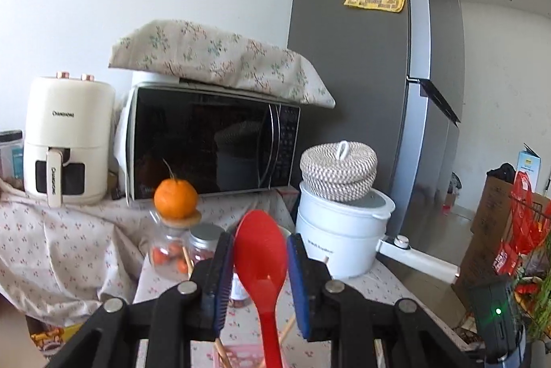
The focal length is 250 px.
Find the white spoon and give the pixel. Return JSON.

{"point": null}

Give the pixel coordinates of the red spoon. Return JSON.

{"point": [264, 271]}

